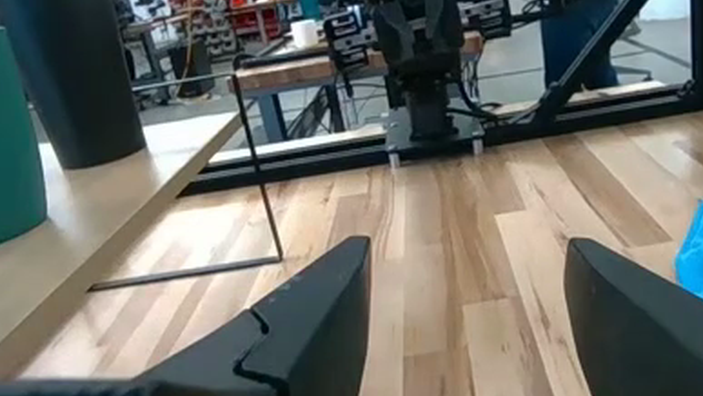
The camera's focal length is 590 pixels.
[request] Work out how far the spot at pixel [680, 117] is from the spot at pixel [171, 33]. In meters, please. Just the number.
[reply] 5.456
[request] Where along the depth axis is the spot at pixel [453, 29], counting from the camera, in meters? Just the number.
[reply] 0.595
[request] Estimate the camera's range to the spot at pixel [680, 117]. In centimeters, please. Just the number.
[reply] 69.7
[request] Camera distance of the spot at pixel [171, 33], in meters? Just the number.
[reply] 5.554
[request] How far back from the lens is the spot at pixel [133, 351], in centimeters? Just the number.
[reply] 48.0
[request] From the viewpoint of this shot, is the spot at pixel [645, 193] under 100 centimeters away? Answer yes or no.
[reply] yes
